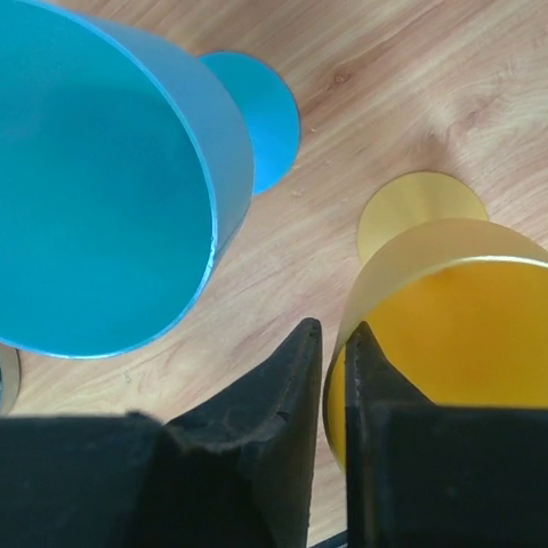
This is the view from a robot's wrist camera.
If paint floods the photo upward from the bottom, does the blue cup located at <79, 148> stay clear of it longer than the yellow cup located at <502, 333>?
Yes.
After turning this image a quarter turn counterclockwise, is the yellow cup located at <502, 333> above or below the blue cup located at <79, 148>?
Above.
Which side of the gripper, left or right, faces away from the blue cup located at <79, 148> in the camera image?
Right.
